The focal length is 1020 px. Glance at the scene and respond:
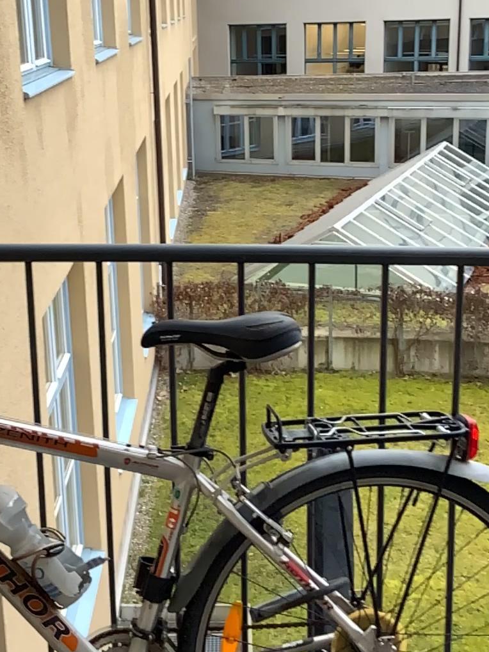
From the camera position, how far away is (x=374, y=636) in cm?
180

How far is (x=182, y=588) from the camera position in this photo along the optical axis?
1.77 meters

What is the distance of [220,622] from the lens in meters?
1.79

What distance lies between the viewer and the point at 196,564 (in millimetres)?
1759

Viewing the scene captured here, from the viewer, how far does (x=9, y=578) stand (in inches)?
67.5

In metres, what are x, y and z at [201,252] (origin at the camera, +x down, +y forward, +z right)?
(-0.12, 1.70, -0.07)

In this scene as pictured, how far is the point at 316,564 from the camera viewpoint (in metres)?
1.87

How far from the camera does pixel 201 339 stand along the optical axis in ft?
5.54

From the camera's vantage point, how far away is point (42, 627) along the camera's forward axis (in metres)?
1.74

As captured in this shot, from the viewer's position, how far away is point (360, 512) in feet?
6.20
